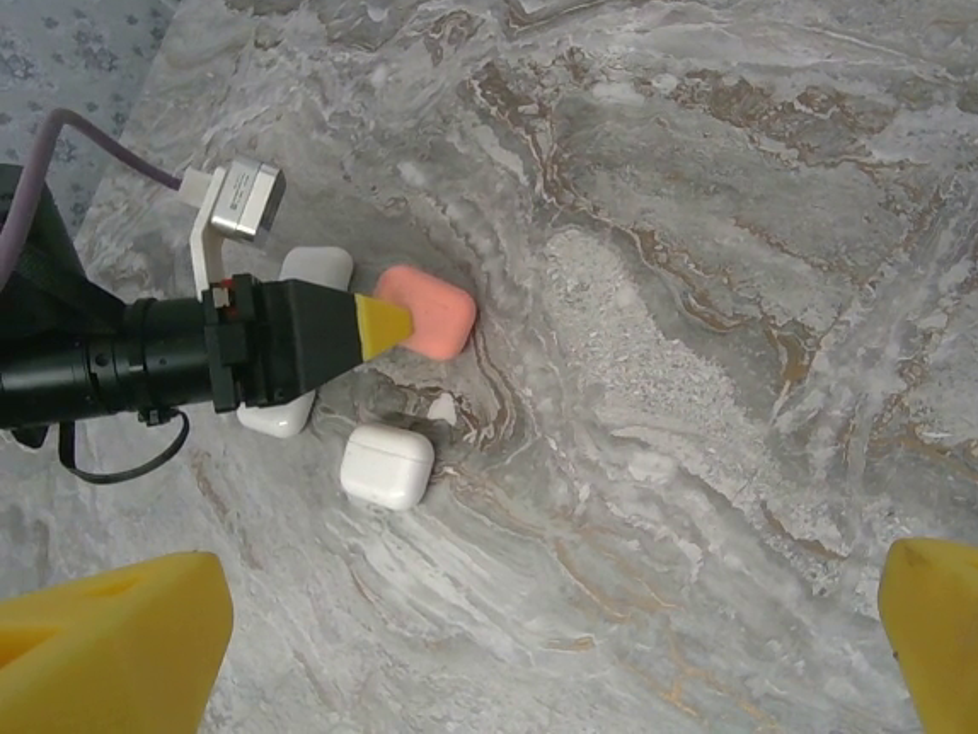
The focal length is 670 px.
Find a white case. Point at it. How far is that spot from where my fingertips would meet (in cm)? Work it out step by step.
Where the fingertips would meet: at (555, 577), depth ~ 9.3 cm
White case: at (387, 467), depth ~ 37.6 cm
Forward = object depth - fingertip depth = 37.6 - 9.3 = 28.3 cm
Right of the fingertips ~ -9.1 cm
Down from the fingertips ~ 4.5 cm
Total distance = sqrt(forward**2 + right**2 + down**2) = sqrt(28.3**2 + (-9.1)**2 + 4.5**2) = 30.1 cm
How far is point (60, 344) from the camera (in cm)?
30.4
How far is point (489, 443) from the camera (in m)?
0.374
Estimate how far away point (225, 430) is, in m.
0.479
